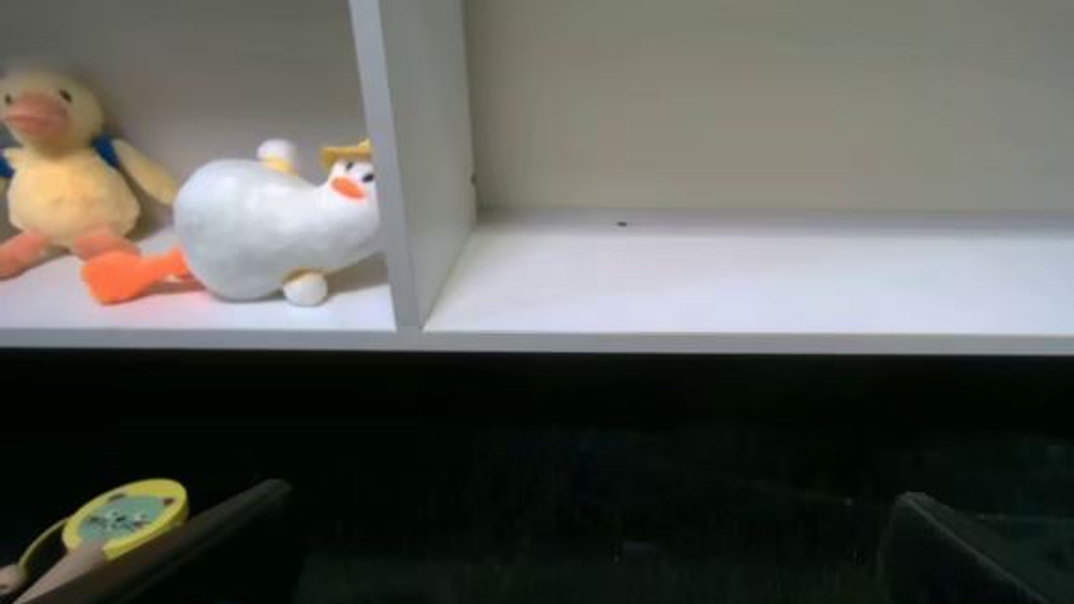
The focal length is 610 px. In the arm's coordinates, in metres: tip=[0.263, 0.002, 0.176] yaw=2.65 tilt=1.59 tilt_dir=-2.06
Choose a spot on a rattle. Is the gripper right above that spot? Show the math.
Rattle: at (112, 521)
Spot straight below the gripper: below the image
Gap right in the image: about -0.238 m
Gap up in the image: about 0.136 m
Image right, in the arm's axes = (cos(yaw), sin(yaw)) = (cos(2.65), sin(2.65)) = (-0.882, 0.472)
Image up, in the arm's axes = (-sin(yaw), cos(yaw)) = (-0.472, -0.882)
Move = gap right * image right + gap up * image up = -0.238 * (-0.882, 0.472) + 0.136 * (-0.472, -0.882) = (0.146, -0.232) m
Target = tip + move = (0.263, 0.002) + (0.146, -0.232) = (0.409, -0.230) m
Distance to move = sqrt(0.146^2 + (-0.232)^2) = 0.274 m
Lined up (within 0.02 m)? 0.274 >= 0.02, so no
